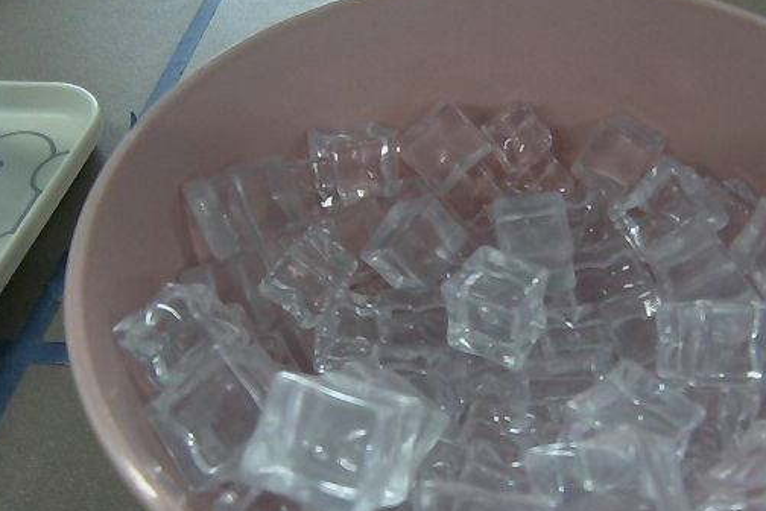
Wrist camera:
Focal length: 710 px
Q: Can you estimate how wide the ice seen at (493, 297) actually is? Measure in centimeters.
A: approx. 3.0 cm
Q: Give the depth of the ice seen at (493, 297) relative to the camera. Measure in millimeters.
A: approx. 191 mm
